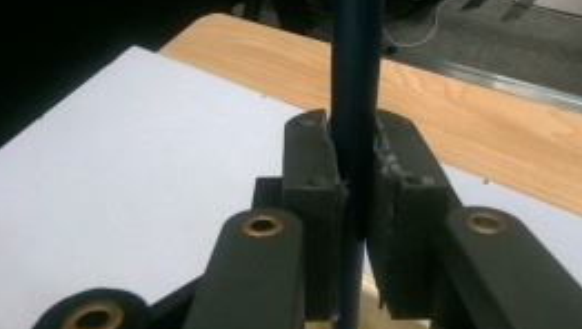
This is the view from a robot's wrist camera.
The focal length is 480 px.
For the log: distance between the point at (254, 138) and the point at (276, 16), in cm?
Roughly 122.9cm.
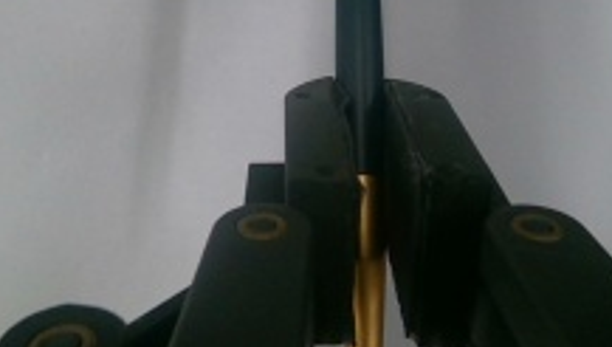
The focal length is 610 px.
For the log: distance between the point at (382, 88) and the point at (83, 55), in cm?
Roughly 10.5cm.
